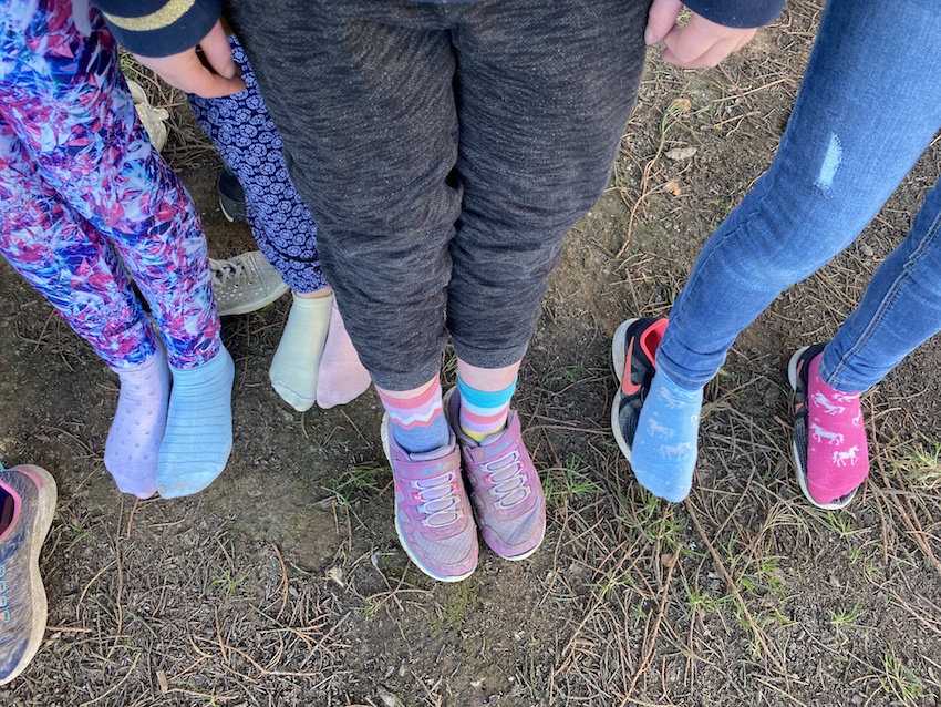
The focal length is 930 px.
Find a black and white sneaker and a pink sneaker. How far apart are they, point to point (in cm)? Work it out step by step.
Black and white sneaker: pixel (633, 375), depth: about 104.3 cm
Pink sneaker: pixel (502, 485), depth: about 96.3 cm
Difference across the image: about 18.8 cm
Depth difference = 104.3 - 96.3 = 8.0 cm
Total distance = sqrt(difference across the image^2 + depth difference^2) = sqrt(18.8^2 + 8.0^2) = 20.4 cm
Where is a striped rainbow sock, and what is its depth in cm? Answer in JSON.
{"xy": [417, 420], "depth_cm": 89.5}
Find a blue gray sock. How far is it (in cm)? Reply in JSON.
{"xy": [197, 427], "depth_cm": 100.2}
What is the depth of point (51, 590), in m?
0.970
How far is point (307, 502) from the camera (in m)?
1.015
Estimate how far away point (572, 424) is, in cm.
106.8
